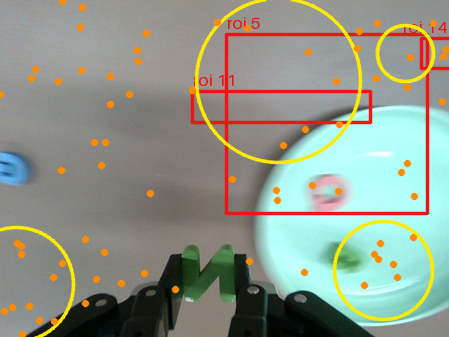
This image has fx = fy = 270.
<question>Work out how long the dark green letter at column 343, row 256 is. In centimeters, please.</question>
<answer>3.5 centimeters.</answer>
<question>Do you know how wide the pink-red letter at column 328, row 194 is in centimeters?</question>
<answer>3.2 centimeters.</answer>
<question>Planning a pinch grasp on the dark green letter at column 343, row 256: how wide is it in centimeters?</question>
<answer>2.3 centimeters.</answer>
